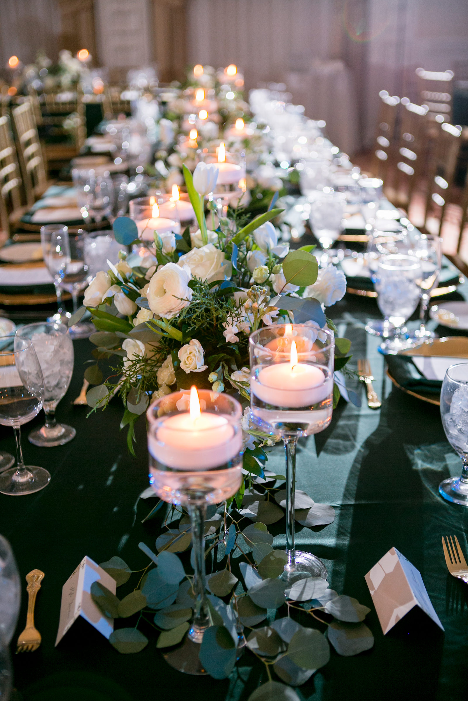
- Who's farther from the camera here, the chair backrest @ (29, 151) or the folded place card @ (83, 598)?
Options: the folded place card | the chair backrest
- the chair backrest
- How long is the tall stemmed candle holder @ (195, 479) in actual size?
Options: 0.169 m | 0.350 m | 0.503 m | 0.243 m
- 0.243 m
- Give me the range from the camera to the glass stem @ (199, 573).
Options: 1.417 m | 0.897 m
- 0.897 m
